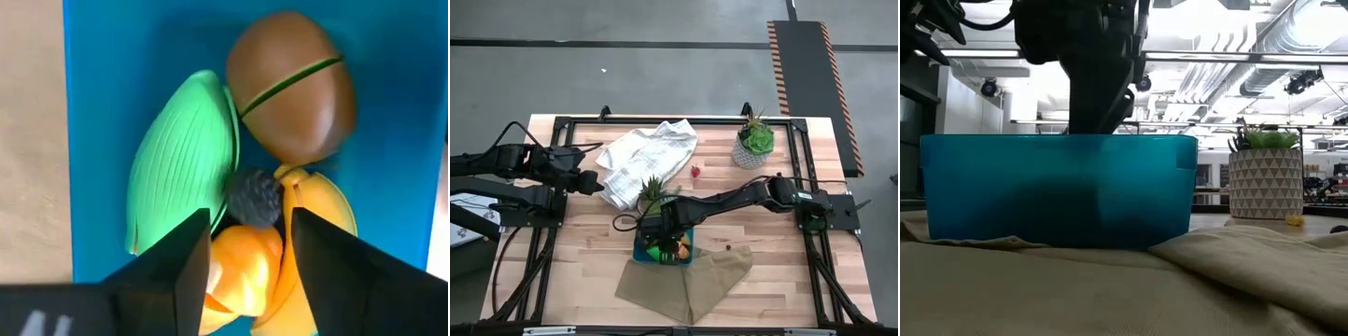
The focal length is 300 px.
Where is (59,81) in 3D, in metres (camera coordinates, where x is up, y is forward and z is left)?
(0.051, 0.177, 0.097)

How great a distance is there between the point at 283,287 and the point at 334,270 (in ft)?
0.257

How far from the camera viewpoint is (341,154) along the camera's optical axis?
160 millimetres

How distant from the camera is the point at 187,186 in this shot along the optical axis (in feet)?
0.423

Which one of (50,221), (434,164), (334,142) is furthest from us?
(50,221)

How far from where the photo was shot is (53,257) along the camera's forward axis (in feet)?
0.629

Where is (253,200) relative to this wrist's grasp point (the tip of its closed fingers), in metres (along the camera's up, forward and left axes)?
(0.005, 0.024, -0.001)

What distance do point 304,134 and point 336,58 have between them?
0.033m

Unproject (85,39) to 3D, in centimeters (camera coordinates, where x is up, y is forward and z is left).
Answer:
(7.3, 17.1, 7.9)

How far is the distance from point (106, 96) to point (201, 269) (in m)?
0.129

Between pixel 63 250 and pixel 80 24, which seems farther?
pixel 63 250

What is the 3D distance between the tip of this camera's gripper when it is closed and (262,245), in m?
0.034

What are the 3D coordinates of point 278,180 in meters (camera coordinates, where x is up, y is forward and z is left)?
(-0.006, 0.139, -0.025)

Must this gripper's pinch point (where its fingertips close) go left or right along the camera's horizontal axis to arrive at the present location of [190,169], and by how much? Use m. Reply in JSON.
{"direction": "left", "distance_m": 0.025}

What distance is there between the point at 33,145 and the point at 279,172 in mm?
149

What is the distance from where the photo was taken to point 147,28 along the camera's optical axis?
16.6 cm

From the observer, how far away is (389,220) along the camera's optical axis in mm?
163

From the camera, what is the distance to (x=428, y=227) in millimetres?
162

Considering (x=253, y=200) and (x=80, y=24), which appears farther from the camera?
(x=80, y=24)

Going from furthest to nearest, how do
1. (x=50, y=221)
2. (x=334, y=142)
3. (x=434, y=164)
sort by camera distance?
(x=50, y=221) → (x=434, y=164) → (x=334, y=142)

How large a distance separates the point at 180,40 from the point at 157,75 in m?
0.023

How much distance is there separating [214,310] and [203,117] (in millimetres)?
88

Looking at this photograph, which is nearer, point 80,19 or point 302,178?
point 302,178

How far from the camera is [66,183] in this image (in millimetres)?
185

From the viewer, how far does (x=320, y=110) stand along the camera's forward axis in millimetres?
120

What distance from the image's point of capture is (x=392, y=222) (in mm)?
163

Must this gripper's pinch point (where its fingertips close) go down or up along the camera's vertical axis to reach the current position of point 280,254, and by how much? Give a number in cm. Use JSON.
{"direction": "down", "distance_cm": 2.2}
